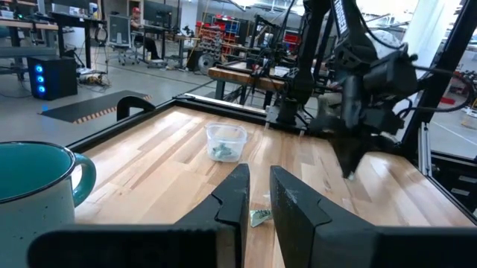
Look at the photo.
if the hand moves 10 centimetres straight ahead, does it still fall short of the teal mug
No.
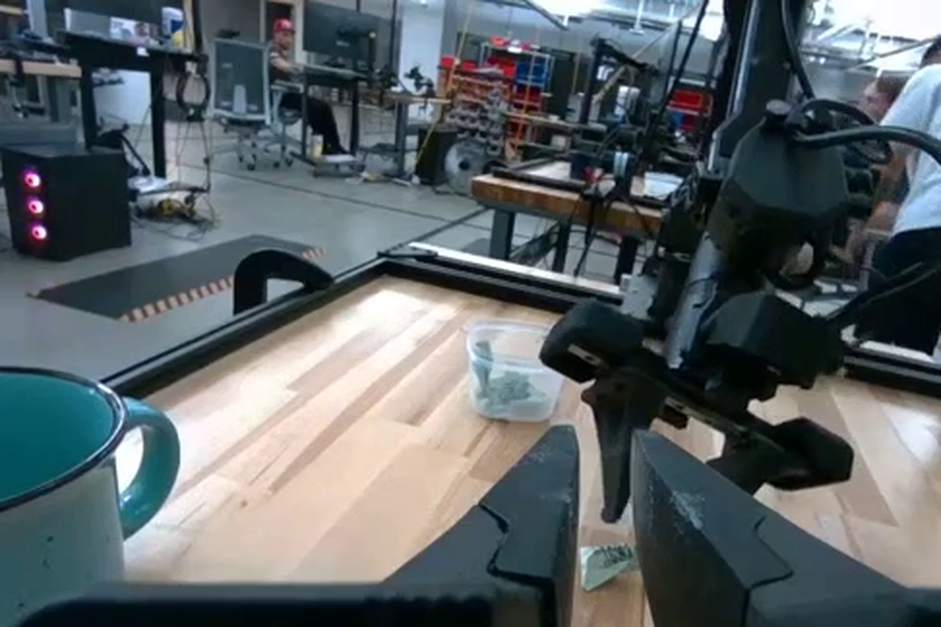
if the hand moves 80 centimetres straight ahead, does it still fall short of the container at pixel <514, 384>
No.
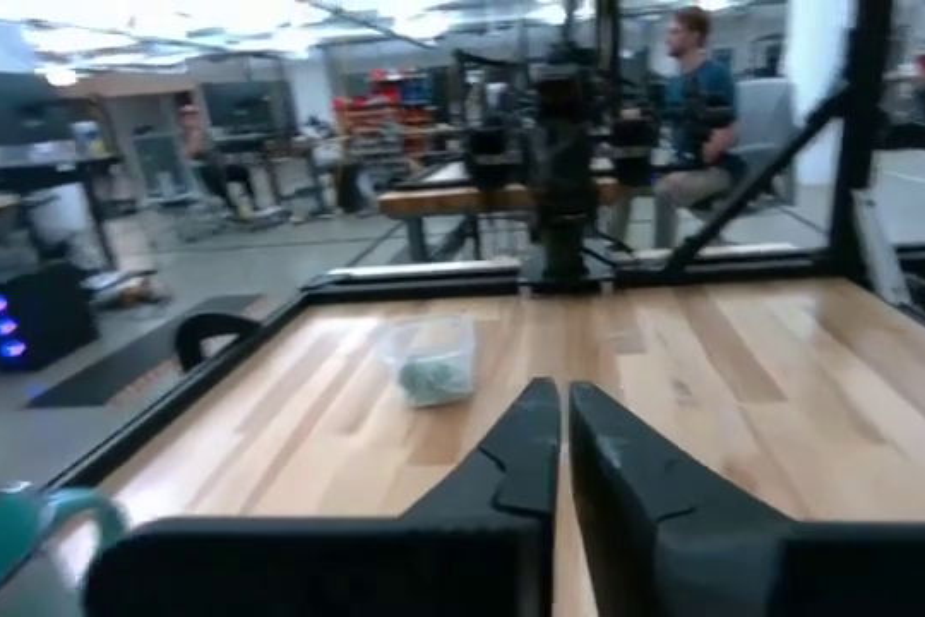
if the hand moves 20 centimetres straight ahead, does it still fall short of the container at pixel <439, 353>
Yes.
